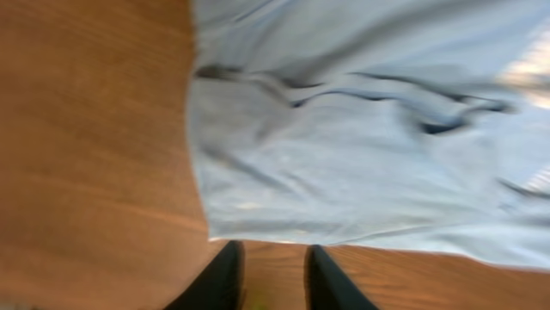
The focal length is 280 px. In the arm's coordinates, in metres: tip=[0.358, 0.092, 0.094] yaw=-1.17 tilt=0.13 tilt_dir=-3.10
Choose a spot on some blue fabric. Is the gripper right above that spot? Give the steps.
Blue fabric: at (369, 106)
Going straight down, the gripper lands at: (283, 122)
Error right in the image: about 0.053 m
Error up in the image: about 0.012 m
Image right, in the arm's axes = (cos(yaw), sin(yaw)) = (cos(-1.17), sin(-1.17)) = (0.390, -0.921)
Image up, in the arm's axes = (-sin(yaw), cos(yaw)) = (0.921, 0.390)
Move = error right * image right + error up * image up = 0.053 * (0.390, -0.921) + 0.012 * (0.921, 0.390) = (0.032, -0.044) m
Goal = tip + move = (0.358, 0.092) + (0.032, -0.044) = (0.390, 0.048) m
Distance to move = sqrt(0.032^2 + (-0.044)^2) = 0.054 m
Lined up (within 0.02 m)? 0.054 >= 0.02, so no
